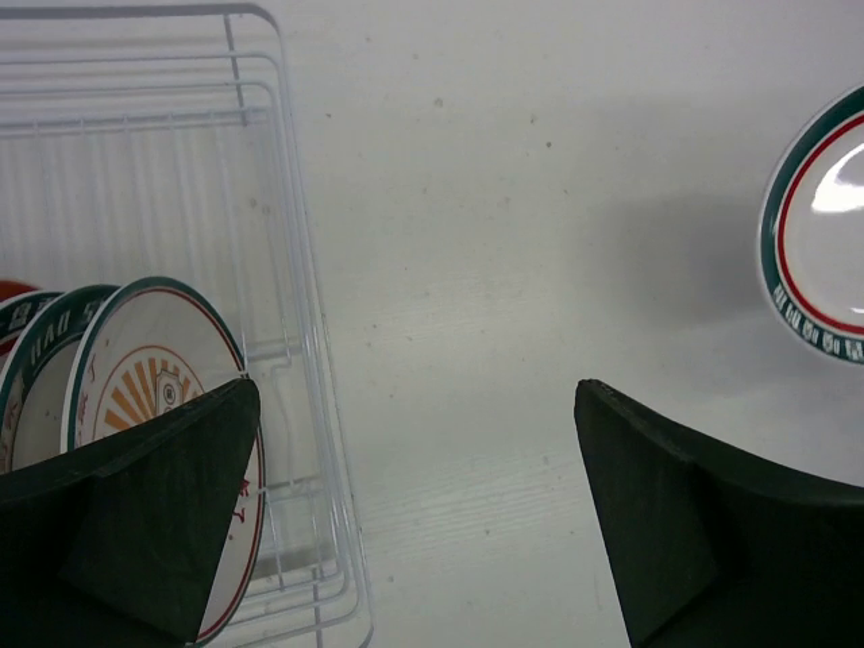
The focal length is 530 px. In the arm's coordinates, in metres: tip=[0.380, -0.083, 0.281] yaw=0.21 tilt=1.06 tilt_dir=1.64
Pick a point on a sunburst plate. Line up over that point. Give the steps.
Sunburst plate: at (155, 371)
Going straight down, the gripper lands at: (347, 404)
Gap right in the picture ≈ -0.115 m
Gap up in the picture ≈ 0.017 m
Picture right, in the arm's axes = (cos(yaw), sin(yaw)) = (cos(0.21), sin(0.21)) = (0.978, 0.208)
Picture up, in the arm's axes = (-sin(yaw), cos(yaw)) = (-0.208, 0.978)
Move = gap right × picture right + gap up × picture up = -0.115 × (0.978, 0.208) + 0.017 × (-0.208, 0.978) = (-0.116, -0.007) m
Goal = tip + move = (0.380, -0.083) + (-0.116, -0.007) = (0.264, -0.090) m
Length of the move = √((-0.116)² + (-0.007)²) = 0.116 m
Lined up already (within 0.02 m)? 0.116 ≥ 0.02, so no
